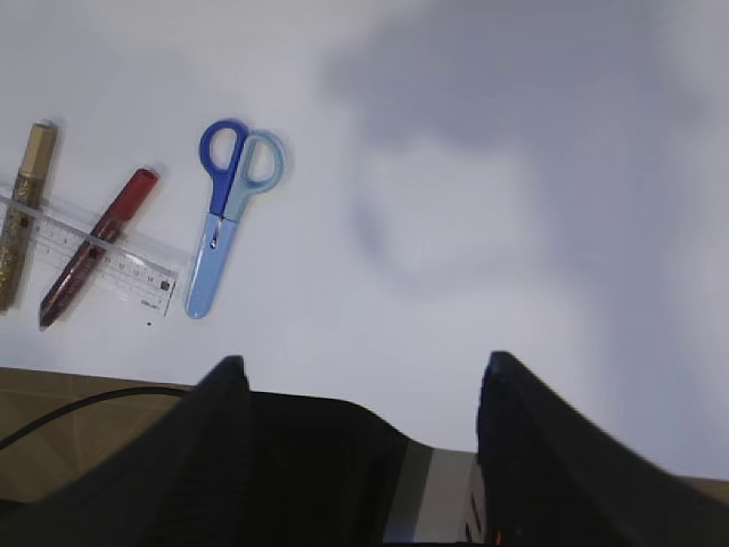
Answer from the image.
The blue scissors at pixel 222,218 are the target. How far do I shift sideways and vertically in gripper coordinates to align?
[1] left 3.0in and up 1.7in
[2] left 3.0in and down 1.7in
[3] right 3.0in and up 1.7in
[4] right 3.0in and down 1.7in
2

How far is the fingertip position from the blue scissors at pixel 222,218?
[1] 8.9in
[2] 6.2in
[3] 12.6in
1

